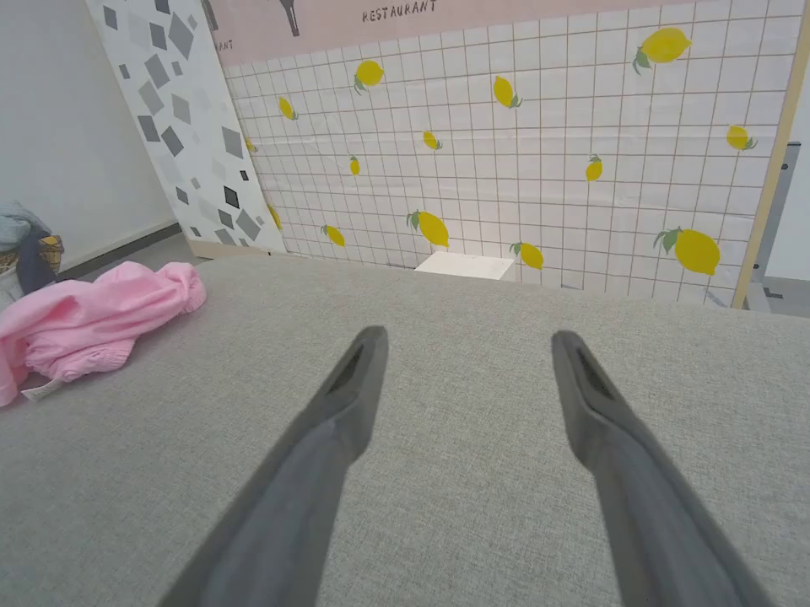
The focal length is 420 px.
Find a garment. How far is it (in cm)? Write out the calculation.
Pixel: (62, 335)
Edge pixels: (69, 280), (99, 371)
Size in pixels = sqrt((99 - 69)^2 + (371 - 280)^2) = 96 px
Actual size ≈ 8.2 cm
Depth = focal length * actual size / size in pixels = 420 * 8.2 / 96 = 35.9 cm
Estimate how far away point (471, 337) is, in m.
0.354
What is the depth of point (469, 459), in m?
0.247
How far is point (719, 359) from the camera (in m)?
0.301
